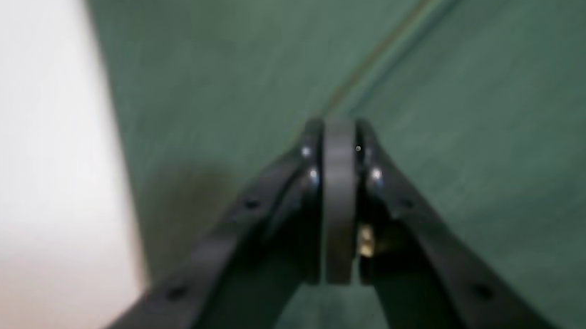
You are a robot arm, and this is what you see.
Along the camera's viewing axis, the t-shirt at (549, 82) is 0.195 meters out.
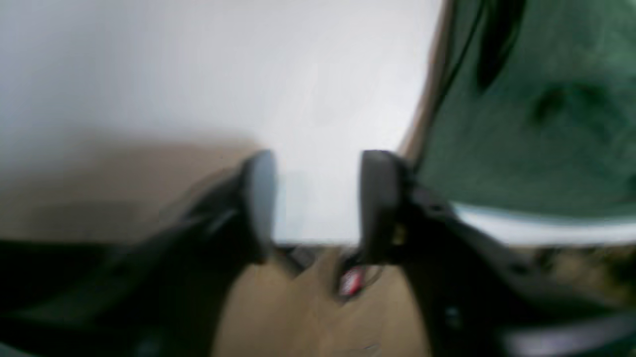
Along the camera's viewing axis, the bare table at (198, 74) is 0.139 meters out.
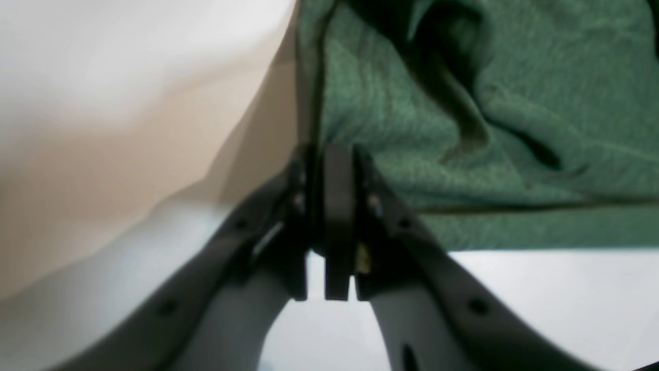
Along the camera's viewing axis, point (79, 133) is 0.124 meters out.
